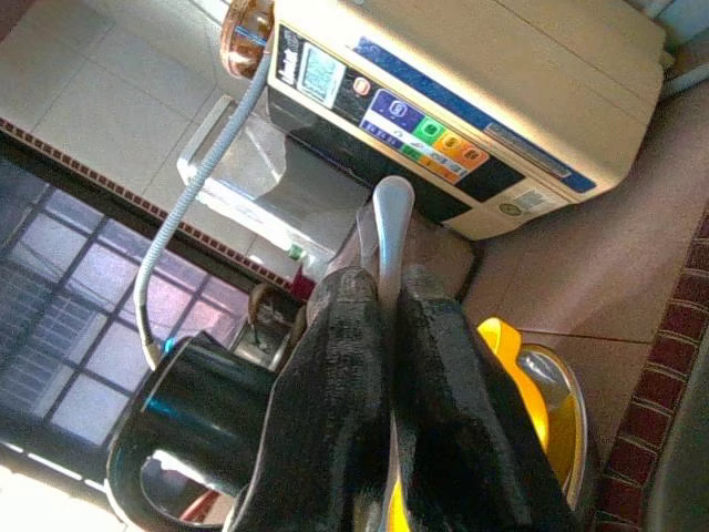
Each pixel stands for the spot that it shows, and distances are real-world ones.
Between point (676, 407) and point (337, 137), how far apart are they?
0.340m

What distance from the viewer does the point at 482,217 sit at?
424 millimetres

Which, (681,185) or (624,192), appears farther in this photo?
(624,192)

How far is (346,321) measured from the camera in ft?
0.228

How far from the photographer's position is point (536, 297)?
360mm

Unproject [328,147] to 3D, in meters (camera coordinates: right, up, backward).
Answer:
(-0.026, 0.120, -0.471)

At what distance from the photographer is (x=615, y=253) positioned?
0.299 m

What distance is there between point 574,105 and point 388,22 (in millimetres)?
135

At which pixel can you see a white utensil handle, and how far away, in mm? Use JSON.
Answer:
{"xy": [391, 228], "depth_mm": 88}

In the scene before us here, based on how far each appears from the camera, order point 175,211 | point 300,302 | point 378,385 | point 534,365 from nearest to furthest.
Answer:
point 378,385 < point 534,365 < point 175,211 < point 300,302

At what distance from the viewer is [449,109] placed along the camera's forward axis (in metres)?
0.306

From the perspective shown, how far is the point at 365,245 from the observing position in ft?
1.564

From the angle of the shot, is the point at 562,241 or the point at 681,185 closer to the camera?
the point at 681,185

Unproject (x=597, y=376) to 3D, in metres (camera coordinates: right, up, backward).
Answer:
(0.144, -0.068, -0.259)

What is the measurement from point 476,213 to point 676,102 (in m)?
0.171

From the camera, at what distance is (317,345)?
0.217 feet

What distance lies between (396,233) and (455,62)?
9.26 inches

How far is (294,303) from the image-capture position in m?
0.814
